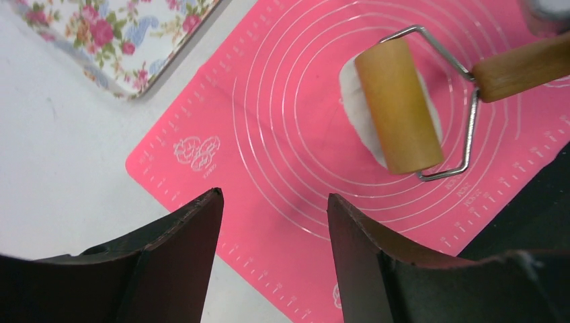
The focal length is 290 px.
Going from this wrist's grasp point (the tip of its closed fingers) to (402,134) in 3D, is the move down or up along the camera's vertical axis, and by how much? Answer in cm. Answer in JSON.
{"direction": "up", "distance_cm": 3.9}

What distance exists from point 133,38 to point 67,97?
92 mm

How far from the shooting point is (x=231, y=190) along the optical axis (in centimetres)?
28.5

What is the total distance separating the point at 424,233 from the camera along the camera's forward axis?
27.6 cm

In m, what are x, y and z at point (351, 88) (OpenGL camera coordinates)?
(0.064, 0.072, -0.272)

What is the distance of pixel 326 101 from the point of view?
27.4cm

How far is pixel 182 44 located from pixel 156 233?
0.23m

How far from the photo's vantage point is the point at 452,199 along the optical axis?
0.27 metres

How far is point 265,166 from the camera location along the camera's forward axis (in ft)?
0.92

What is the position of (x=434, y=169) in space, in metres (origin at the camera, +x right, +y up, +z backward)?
(0.141, -0.005, -0.271)

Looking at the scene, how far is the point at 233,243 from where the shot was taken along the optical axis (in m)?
0.29

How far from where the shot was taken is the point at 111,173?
291 mm

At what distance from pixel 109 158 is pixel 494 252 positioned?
1.265 feet

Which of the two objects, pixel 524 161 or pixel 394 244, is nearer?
pixel 394 244

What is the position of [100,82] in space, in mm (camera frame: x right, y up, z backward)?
(-171, 77, -270)

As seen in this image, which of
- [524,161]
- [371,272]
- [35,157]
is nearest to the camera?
[371,272]

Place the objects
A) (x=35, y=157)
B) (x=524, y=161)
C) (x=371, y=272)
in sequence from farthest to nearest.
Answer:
1. (x=35, y=157)
2. (x=524, y=161)
3. (x=371, y=272)

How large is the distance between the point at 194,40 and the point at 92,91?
11.5 cm

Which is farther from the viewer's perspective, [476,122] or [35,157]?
[35,157]

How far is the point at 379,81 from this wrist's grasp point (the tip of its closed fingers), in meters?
0.12

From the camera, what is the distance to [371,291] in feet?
0.24

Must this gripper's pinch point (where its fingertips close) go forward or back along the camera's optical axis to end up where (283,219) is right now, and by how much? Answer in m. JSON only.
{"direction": "forward", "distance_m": 0.134}

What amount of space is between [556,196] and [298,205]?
0.24 metres

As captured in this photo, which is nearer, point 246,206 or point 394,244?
point 394,244

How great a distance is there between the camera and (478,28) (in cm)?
26.2

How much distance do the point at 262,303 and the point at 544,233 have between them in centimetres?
27.6

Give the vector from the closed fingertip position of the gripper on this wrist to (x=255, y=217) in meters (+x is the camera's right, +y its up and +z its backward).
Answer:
(-0.022, -0.034, -0.136)
